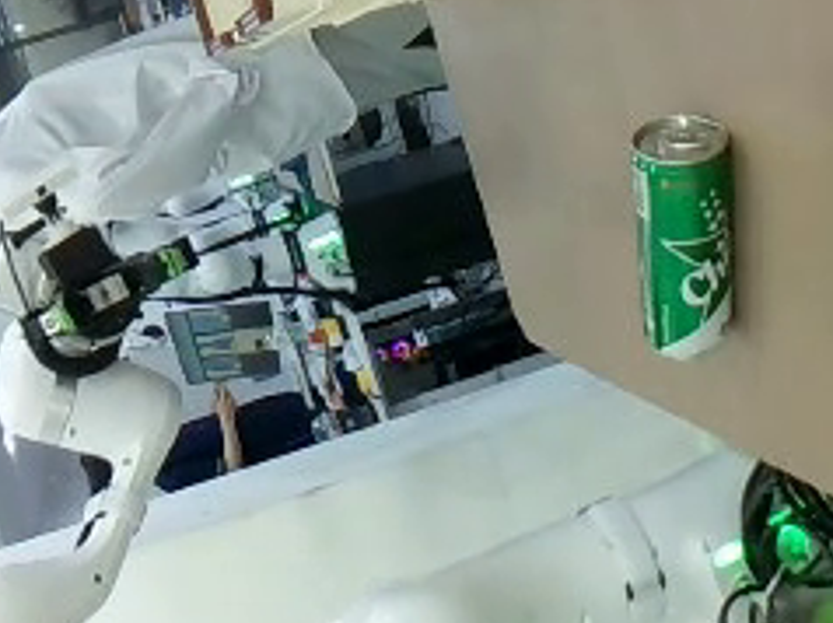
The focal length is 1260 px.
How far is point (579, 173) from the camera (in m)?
0.900
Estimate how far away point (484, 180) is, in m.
1.147
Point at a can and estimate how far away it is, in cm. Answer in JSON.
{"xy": [684, 173], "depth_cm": 64.8}
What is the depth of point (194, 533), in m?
1.315
